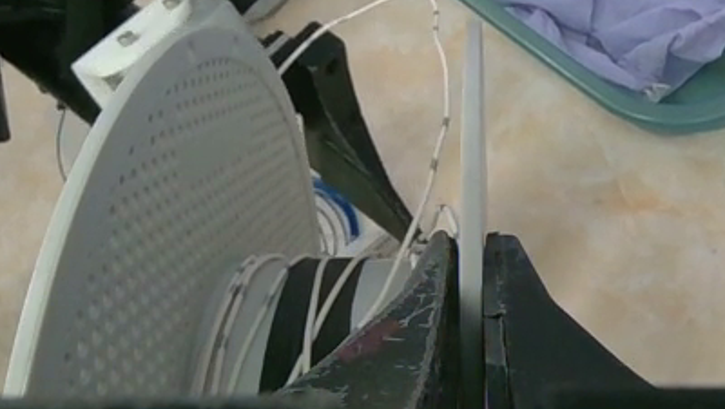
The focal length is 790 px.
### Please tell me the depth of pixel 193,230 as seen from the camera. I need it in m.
I'd estimate 0.176 metres.

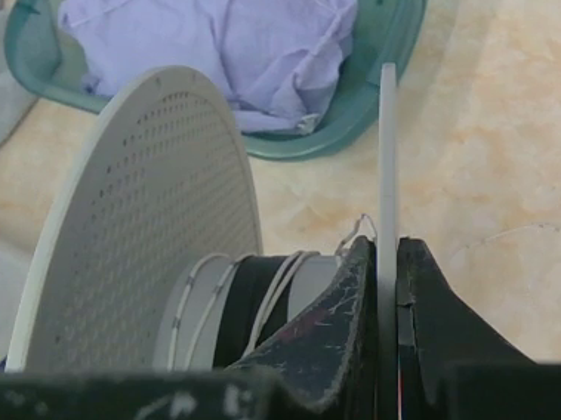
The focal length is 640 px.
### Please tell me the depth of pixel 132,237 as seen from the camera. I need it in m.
I'd estimate 0.163 metres.

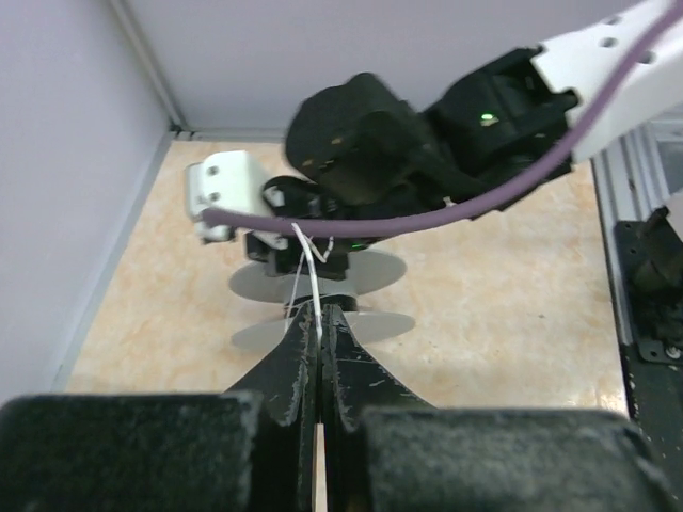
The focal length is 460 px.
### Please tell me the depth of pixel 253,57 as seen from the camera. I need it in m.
I'd estimate 0.756 metres.

